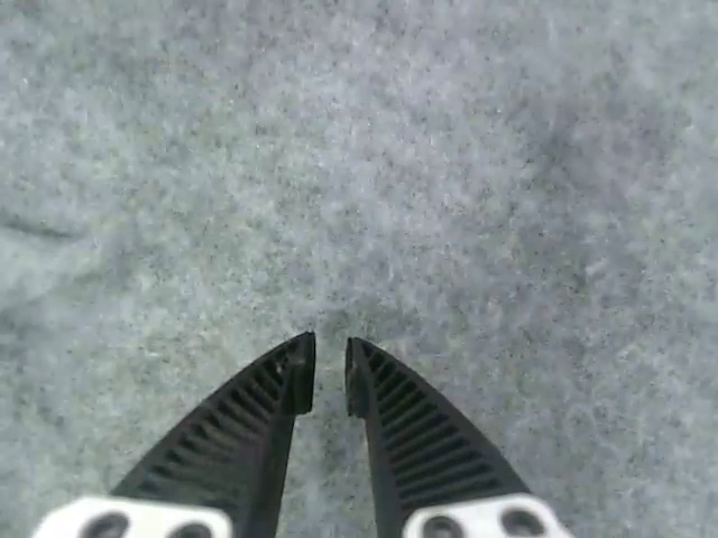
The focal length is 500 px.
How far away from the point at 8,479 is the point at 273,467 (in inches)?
3.38

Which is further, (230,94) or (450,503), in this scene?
(230,94)

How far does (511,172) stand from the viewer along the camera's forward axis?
0.148 m

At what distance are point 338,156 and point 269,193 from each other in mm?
22

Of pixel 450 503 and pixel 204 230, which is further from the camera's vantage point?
pixel 204 230

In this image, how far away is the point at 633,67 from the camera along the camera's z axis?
15.4 centimetres

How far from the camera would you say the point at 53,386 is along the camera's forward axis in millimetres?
132

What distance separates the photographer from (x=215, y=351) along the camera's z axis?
5.39 inches

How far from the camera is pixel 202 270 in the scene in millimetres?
139

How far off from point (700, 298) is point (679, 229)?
0.021 metres

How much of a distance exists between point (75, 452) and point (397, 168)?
11.5 cm

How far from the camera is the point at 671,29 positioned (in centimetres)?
15.7

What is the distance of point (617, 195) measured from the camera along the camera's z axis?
0.494ft

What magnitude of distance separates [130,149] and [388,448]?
0.107 meters

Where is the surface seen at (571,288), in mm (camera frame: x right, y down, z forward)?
(59, 5, 147)

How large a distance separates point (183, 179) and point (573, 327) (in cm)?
11.8

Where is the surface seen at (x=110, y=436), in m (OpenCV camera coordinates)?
(-0.067, 0.043, 0.132)

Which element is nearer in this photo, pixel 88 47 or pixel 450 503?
pixel 450 503

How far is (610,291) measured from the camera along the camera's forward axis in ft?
0.485

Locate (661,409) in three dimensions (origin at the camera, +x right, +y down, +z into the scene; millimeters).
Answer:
(84, 40, 146)

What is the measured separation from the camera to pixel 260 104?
0.145 m
